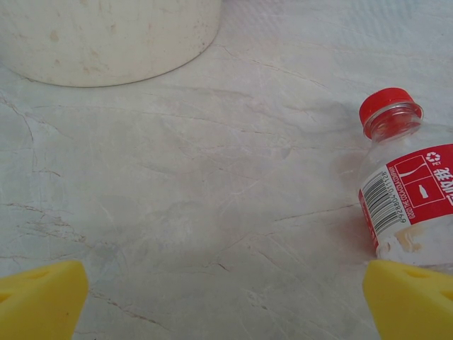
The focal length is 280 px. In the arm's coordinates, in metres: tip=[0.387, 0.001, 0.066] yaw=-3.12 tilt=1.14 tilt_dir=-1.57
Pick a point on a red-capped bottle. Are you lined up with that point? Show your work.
Red-capped bottle: at (407, 191)
Going straight down, the gripper lands at: (218, 310)
Error right in the image ≈ 0.077 m
Error up in the image ≈ 0.034 m
Image right, in the arm's axes = (cos(yaw), sin(yaw)) = (cos(-3.12), sin(-3.12)) = (-1.000, -0.022)
Image up, in the arm's axes = (-sin(yaw), cos(yaw)) = (0.022, -1.000)
Move = error right · image right + error up · image up = 0.077 · (-1.000, -0.022) + 0.034 · (0.022, -1.000) = (-0.076, -0.036) m
Target = tip + move = (0.387, 0.001) + (-0.076, -0.036) = (0.311, -0.035) m
Distance to move = √((-0.076)² + (-0.036)²) = 0.084 m
Lined up (within 0.02 m)? 0.084 ≥ 0.02, so no
